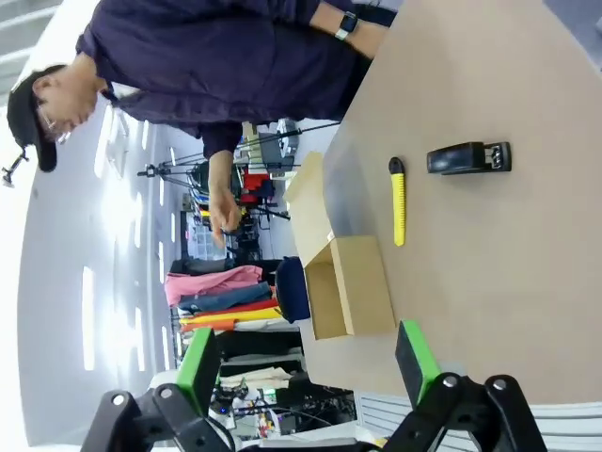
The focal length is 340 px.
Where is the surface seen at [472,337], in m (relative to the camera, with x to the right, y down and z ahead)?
(0.223, 0.136, 0.393)

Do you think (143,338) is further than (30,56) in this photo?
Yes

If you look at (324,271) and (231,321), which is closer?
(324,271)

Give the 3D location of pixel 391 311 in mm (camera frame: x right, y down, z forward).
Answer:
(160, 139, 584)

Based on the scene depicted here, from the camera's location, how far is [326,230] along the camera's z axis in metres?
0.65

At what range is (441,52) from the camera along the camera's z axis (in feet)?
1.30

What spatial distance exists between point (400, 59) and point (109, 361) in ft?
14.03

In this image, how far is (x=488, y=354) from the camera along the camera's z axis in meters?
0.36

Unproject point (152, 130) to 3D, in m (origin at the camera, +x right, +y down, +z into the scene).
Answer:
(-2.576, -1.768, 5.355)

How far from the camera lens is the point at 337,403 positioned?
316.4 centimetres

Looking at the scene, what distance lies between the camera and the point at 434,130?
1.451 feet

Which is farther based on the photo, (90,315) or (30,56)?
(90,315)

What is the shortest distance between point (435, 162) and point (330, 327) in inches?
19.98

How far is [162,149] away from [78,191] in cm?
253.0

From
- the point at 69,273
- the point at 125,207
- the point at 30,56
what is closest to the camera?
the point at 30,56

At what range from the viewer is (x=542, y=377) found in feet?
0.91

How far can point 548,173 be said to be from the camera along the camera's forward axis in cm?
27.0

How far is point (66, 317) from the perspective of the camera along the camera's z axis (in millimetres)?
2551

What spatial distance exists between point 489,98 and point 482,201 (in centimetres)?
12.3

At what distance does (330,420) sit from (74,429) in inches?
100.27

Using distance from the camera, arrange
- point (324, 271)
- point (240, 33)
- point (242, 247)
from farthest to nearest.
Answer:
point (242, 247) → point (324, 271) → point (240, 33)

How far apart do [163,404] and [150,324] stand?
639.5cm

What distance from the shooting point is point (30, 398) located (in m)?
1.64
